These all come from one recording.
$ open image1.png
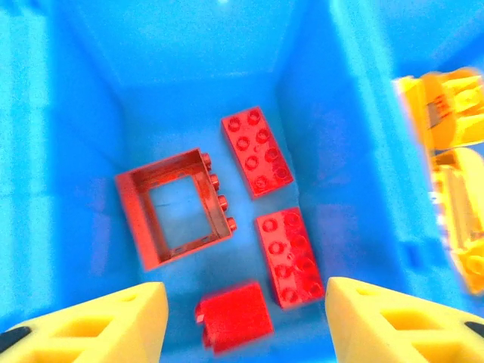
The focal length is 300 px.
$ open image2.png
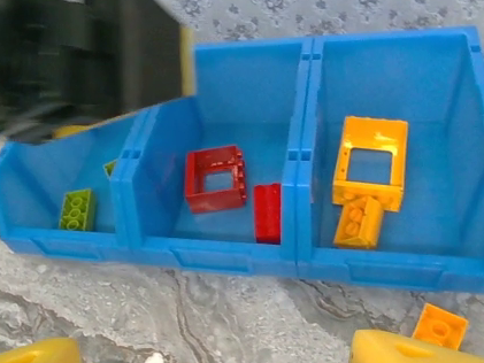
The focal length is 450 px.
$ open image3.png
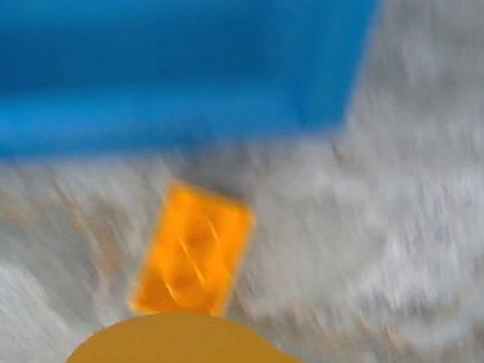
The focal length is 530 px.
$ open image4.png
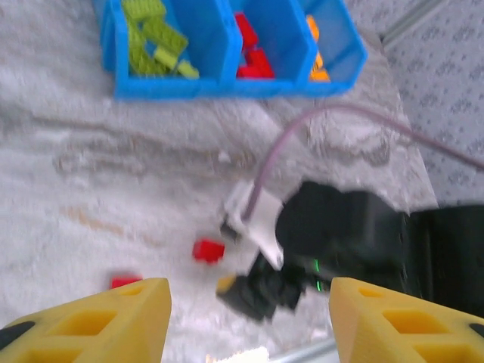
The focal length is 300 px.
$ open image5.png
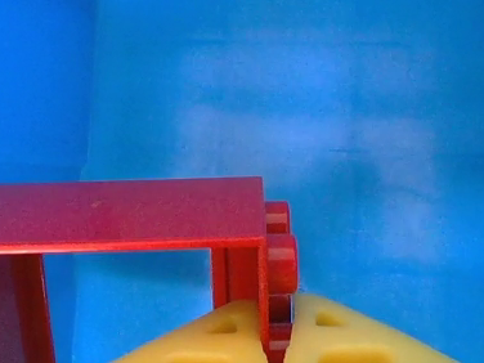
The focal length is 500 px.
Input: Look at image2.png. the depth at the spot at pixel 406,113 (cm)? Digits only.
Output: 51.7
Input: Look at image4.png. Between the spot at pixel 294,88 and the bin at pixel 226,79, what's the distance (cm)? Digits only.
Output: 14.3
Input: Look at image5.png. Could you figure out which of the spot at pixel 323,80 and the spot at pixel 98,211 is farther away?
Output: spot at pixel 323,80
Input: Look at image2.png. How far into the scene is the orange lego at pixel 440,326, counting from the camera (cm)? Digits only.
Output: 35.5
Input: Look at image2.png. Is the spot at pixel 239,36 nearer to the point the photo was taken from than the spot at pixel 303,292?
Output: no
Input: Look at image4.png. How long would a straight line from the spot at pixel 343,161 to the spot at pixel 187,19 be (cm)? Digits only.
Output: 38.6
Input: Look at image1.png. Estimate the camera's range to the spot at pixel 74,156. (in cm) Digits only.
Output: 13.7
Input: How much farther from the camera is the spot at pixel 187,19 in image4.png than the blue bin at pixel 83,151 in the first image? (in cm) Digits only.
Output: 31.6
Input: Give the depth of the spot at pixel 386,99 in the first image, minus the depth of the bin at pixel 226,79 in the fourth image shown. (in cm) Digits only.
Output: -29.9
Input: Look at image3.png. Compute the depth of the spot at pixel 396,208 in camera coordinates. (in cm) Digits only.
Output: 21.3
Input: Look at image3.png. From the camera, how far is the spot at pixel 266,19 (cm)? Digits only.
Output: 20.6
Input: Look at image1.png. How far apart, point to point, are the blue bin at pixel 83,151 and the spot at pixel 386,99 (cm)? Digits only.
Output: 14.5
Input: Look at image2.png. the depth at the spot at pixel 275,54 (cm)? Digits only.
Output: 49.0
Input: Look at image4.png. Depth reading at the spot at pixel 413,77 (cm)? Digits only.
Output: 86.6
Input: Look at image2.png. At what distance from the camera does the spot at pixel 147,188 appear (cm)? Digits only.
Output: 41.3
